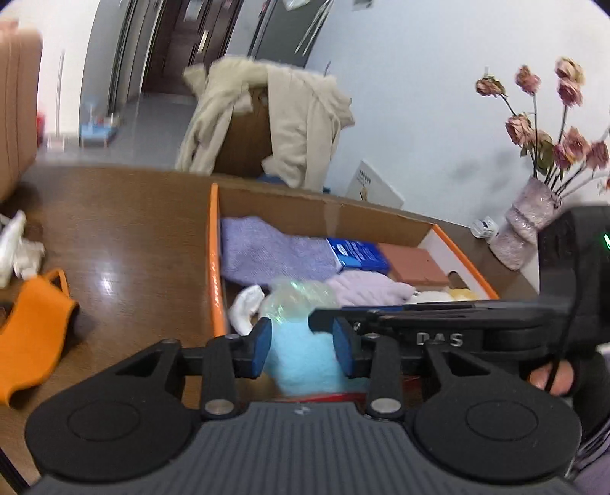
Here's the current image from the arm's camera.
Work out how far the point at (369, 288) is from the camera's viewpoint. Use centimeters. about 27.8 cm
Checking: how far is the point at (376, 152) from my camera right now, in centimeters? about 136.1 cm
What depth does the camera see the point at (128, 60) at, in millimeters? about 2465 mm
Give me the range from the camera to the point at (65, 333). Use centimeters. about 15.0 cm
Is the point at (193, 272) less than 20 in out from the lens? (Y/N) Y
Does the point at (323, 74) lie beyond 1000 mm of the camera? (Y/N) Y
